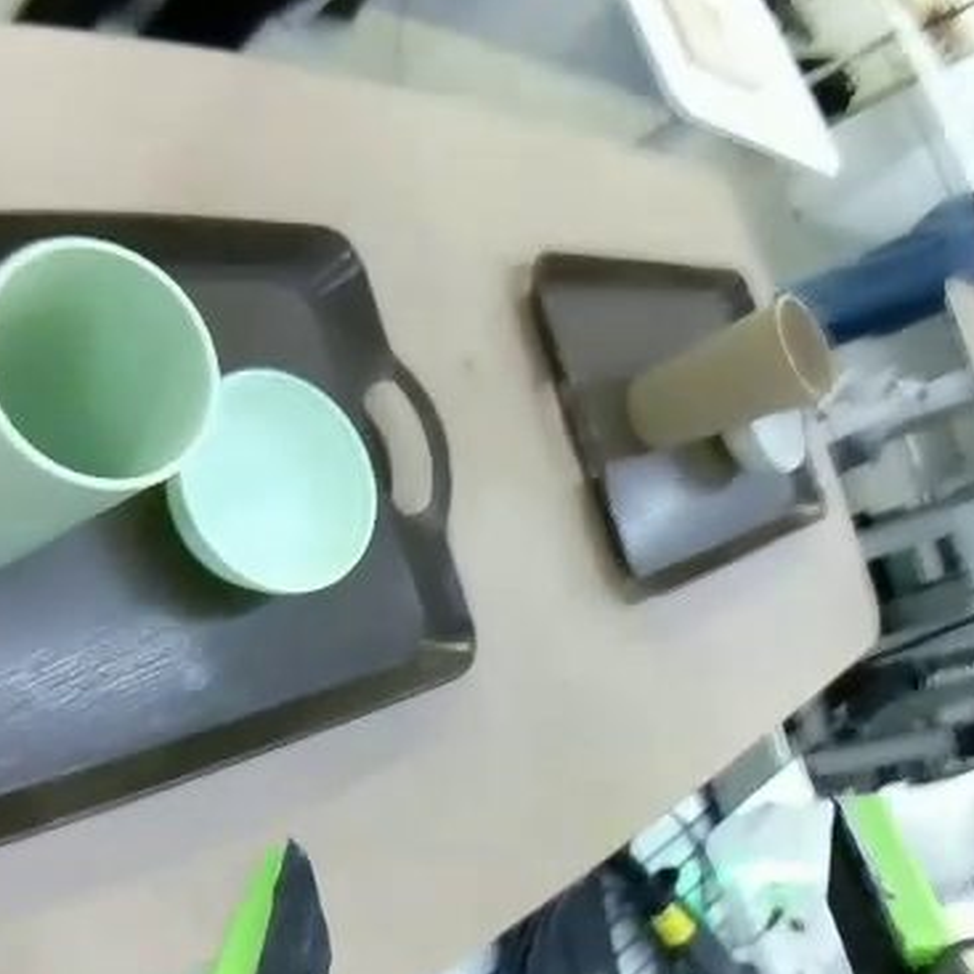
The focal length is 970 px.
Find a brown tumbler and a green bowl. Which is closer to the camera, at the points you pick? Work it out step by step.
Brown tumbler: at (720, 380), depth ≈ 73.2 cm
Green bowl: at (274, 481), depth ≈ 46.9 cm
Comparison: 46.9 < 73.2
Closer: green bowl
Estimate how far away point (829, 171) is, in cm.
149.7
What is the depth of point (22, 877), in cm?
35.9
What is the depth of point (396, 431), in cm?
60.6
